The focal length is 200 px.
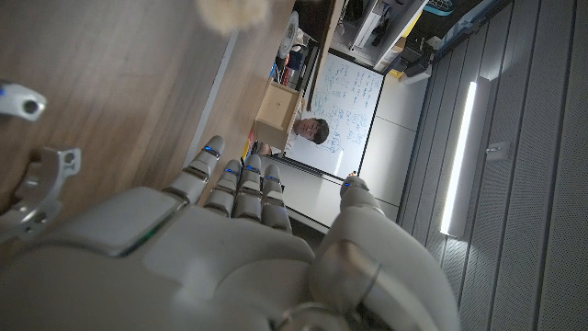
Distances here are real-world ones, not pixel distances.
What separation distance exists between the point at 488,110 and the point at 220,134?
2.252m

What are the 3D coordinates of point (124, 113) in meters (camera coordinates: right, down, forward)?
(-0.102, -0.032, 0.125)

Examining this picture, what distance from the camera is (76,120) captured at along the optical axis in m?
0.099

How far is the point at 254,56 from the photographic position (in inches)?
13.84

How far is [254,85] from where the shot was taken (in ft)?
1.345

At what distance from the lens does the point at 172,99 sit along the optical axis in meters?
0.168

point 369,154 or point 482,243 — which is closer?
point 482,243

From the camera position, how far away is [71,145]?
100 mm

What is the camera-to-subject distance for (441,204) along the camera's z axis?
6.034 feet

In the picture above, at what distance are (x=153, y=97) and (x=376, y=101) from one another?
2.391 metres

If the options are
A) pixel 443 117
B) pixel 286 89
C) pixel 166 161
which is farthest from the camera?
pixel 443 117

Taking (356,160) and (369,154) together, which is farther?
(369,154)

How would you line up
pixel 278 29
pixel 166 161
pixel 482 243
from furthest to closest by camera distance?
pixel 482 243, pixel 278 29, pixel 166 161

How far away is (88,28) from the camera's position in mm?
92

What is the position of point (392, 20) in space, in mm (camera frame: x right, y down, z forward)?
(1057, -1424, 2095)

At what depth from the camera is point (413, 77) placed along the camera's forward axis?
235.3 cm

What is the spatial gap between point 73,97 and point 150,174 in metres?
0.084

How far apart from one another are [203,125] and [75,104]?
146 millimetres

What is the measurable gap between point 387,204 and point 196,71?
8.120 ft

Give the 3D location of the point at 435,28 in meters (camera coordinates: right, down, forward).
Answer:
(1.504, -1.364, 2.111)

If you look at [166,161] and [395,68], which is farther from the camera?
[395,68]

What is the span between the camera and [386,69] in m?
2.318

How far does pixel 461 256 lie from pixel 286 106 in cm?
176.3
